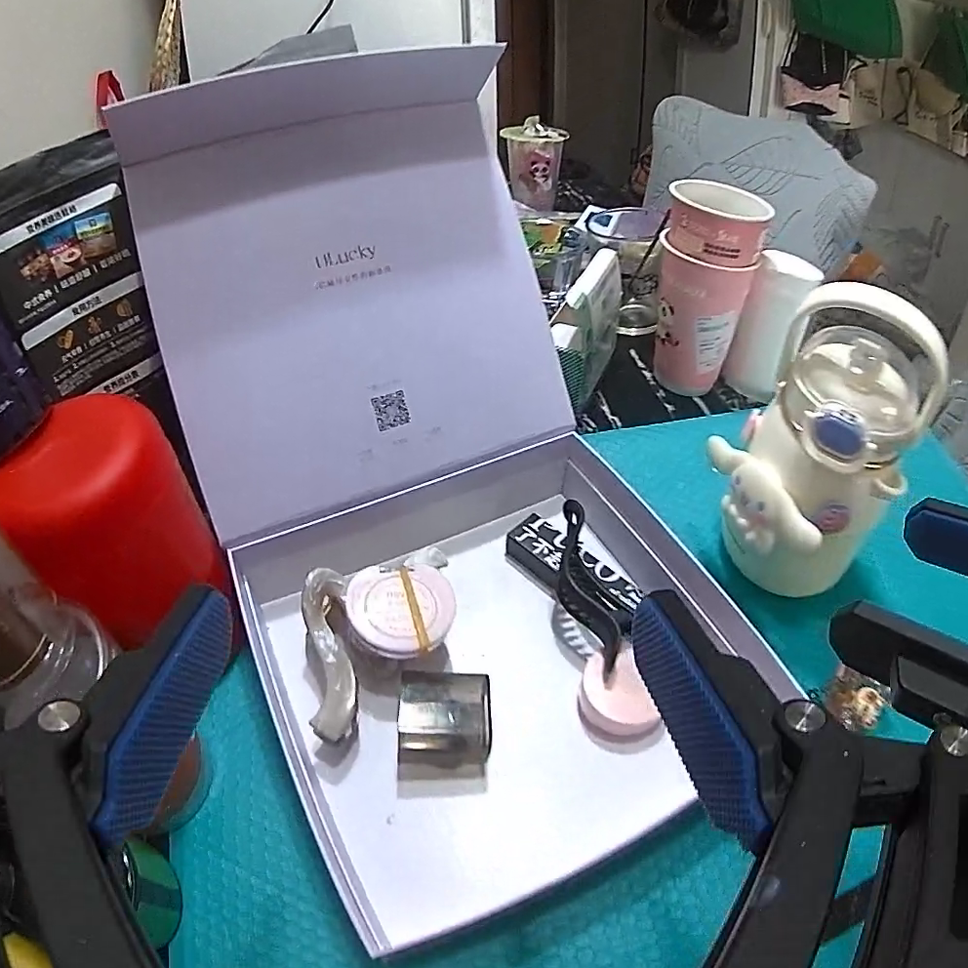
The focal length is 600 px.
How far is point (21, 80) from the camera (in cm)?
42.5
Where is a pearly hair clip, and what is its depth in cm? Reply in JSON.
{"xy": [332, 668], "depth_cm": 27.0}
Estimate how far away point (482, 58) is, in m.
0.298
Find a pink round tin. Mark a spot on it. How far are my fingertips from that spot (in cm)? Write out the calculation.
Where the fingertips would meet: pixel (424, 585), depth ~ 13.1 cm
Pink round tin: pixel (400, 605), depth ~ 28.4 cm
Forward = object depth - fingertip depth = 28.4 - 13.1 = 15.3 cm
Right of the fingertips ~ -1.2 cm
Down from the fingertips ~ 5.1 cm
Straight-line distance = sqrt(forward**2 + right**2 + down**2) = sqrt(15.3**2 + (-1.2)**2 + 5.1**2) = 16.2 cm
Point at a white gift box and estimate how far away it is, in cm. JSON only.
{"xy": [527, 844], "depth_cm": 22.8}
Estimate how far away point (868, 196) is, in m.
0.454
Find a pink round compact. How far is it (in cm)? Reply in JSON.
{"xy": [615, 698], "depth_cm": 26.3}
